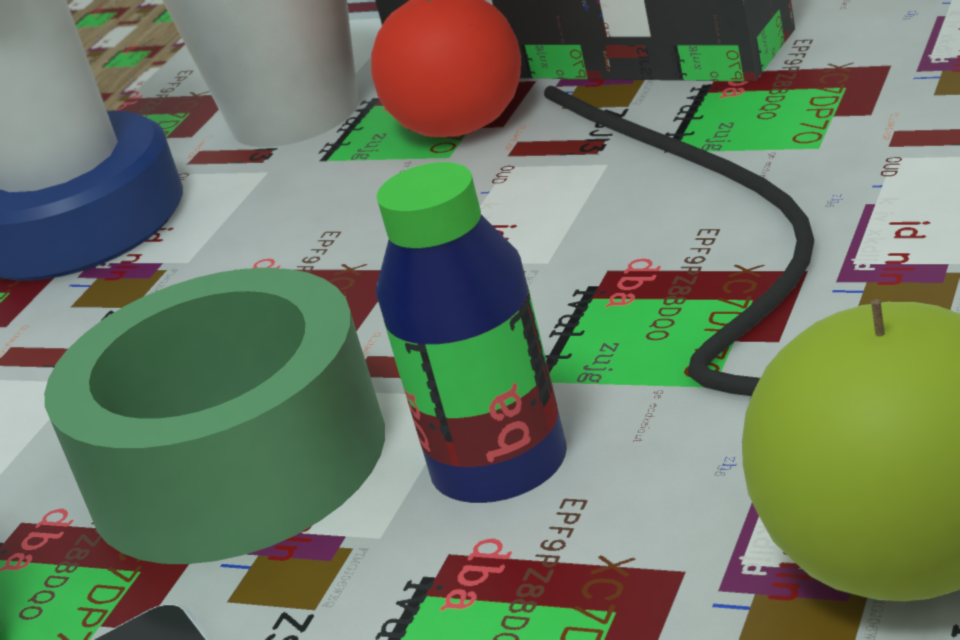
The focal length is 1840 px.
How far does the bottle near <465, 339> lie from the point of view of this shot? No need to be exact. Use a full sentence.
The camera's distance to the bottle near <465, 339> comes out to 56 centimetres.
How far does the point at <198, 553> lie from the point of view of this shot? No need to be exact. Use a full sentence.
The camera's distance to the point at <198, 553> comes out to 60 centimetres.
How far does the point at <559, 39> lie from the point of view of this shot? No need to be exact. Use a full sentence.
The camera's distance to the point at <559, 39> comes out to 85 centimetres.
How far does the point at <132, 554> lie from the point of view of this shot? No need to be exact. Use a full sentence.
The camera's distance to the point at <132, 554> comes out to 61 centimetres.
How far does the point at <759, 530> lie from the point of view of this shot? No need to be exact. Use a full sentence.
The camera's distance to the point at <759, 530> comes out to 55 centimetres.
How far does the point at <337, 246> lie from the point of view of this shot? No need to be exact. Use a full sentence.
The camera's distance to the point at <337, 246> comes out to 77 centimetres.
